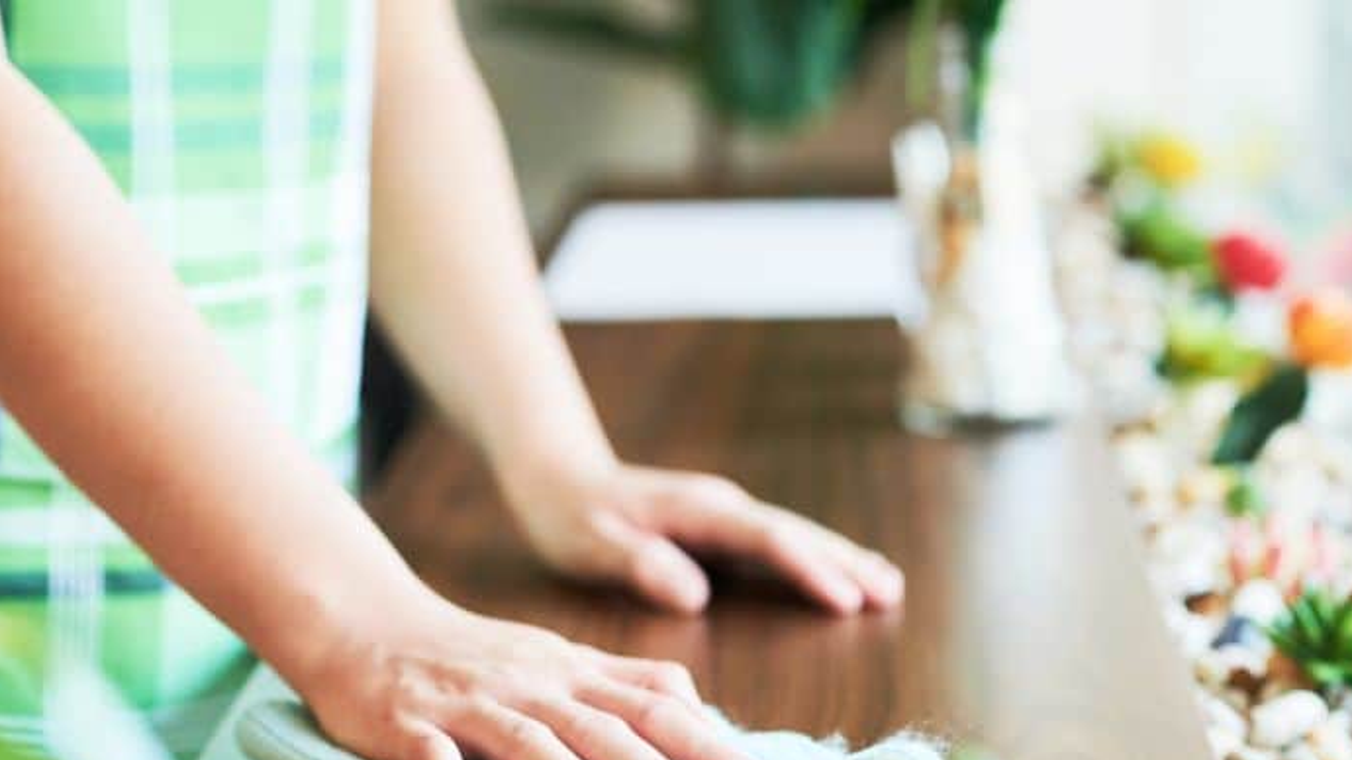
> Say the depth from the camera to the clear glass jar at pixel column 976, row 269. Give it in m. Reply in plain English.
The camera sees the clear glass jar at pixel column 976, row 269 at a depth of 1.803 m.
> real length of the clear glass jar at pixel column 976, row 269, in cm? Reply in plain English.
Based on the photo, the length of the clear glass jar at pixel column 976, row 269 is estimated at 19.7 cm.
